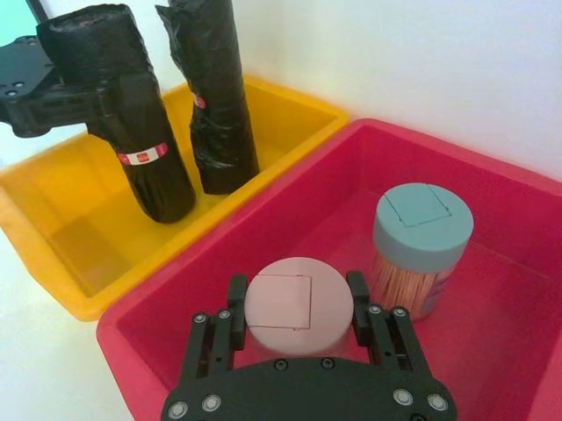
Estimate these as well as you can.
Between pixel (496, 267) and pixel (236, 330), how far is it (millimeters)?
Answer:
approx 199 mm
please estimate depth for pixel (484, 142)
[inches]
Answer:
Roughly 9.4 in.
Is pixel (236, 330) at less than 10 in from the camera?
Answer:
yes
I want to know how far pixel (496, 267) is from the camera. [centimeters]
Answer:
Estimated at 24.1 cm.
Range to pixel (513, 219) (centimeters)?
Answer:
Approximately 22.6 cm.
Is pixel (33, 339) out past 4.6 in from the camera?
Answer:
yes
